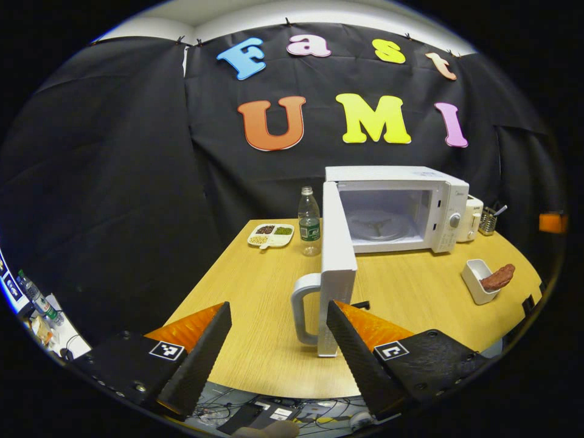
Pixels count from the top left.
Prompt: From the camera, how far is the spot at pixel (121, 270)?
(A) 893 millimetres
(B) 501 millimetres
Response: B

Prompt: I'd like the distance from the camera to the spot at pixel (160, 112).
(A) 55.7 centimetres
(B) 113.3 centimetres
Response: A

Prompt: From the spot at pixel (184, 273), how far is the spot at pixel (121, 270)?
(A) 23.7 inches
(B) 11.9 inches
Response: B

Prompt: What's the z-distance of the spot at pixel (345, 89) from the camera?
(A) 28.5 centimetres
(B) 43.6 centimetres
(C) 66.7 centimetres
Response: C

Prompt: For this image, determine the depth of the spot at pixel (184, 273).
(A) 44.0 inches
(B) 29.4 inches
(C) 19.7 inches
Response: B

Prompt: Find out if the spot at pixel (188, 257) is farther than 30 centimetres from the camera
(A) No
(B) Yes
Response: B

